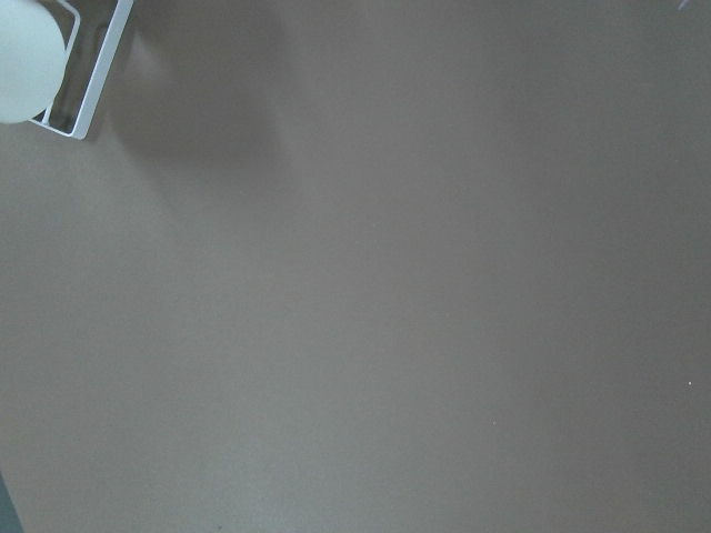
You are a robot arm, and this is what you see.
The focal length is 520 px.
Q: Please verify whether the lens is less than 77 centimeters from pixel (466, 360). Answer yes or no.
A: yes
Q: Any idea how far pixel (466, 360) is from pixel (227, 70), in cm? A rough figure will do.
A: Roughly 26 centimeters.
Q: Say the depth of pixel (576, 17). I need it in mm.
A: About 336 millimeters from the camera.
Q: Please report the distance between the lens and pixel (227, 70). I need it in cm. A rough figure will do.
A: 36 centimeters or so.
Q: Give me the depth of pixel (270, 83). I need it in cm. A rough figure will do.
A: Its depth is about 35 centimeters.
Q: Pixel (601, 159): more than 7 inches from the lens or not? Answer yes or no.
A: yes
